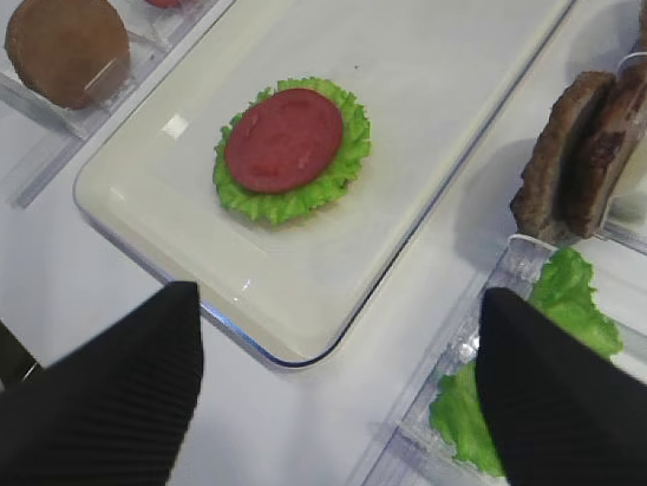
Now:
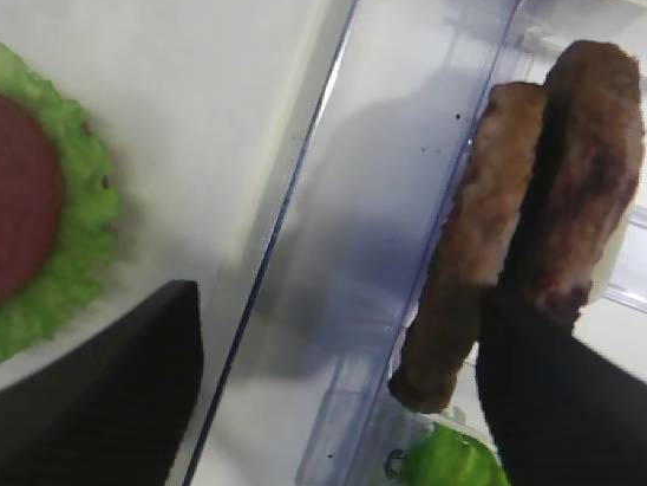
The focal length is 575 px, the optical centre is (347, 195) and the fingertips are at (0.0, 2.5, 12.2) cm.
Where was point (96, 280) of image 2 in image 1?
[345, 188]
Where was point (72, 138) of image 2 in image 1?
[354, 120]
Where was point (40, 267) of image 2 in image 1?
[314, 178]
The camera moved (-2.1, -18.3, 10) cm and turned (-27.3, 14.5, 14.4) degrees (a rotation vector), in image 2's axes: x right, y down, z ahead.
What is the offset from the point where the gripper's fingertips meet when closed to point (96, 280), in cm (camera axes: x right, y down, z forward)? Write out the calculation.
Same point in image 1: (345, 188)
Lens distortion: small
With the camera's turn undone = (345, 188) rotated by (27.3, -14.5, -14.4) degrees = (143, -93)
Parallax in y = -93 − 280 = -373 px
Pixels from centre = -93 − 195 = -288 px
Depth = (focal length × move down − pixels from centre × move ahead) / parallax = (575 × (-18.3) − (-288) × 10) / (-373) = (-10522.5 − (-2880)) / (-373) = -7642.5 / (-373) = 20.5 cm
Right of the camera = (x − centre x) × depth / focal length = (96 − 347) × 20.5 / 575 = -8.9 cm
Down from the camera = (y − centre y) × depth / focal length = (280 − 195) × 20.5 / 575 = 3.0 cm
Offset = (right, down, depth) − fingertips = (-8.9, 3.0, 20.5) − (0.0, 2.5, 12.2) = (-8.9, 0.5, 8.3) cm
Between the fingers? no
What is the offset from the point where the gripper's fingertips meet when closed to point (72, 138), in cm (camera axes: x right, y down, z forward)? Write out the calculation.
Same point in image 1: (354, 120)
Lens distortion: small
With the camera's turn undone = (354, 120) rotated by (27.3, -14.5, -14.4) degrees = (125, -189)
Parallax in y = -189 − 138 = -327 px
Pixels from centre = -189 − 195 = -384 px
Depth = (focal length × move down − pixels from centre × move ahead) / parallax = (575 × (-18.3) − (-384) × 10) / (-327) = (-10522.5 − (-3840)) / (-327) = -6682.5 / (-327) = 20.4 cm
Right of the camera = (x − centre x) × depth / focal length = (72 − 347) × 20.4 / 575 = -9.8 cm
Down from the camera = (y − centre y) × depth / focal length = (138 − 195) × 20.4 / 575 = -2.0 cm
Offset = (right, down, depth) − fingertips = (-9.8, -2.0, 20.4) − (0.0, 2.5, 12.2) = (-9.8, -4.5, 8.2) cm
Between the fingers? no
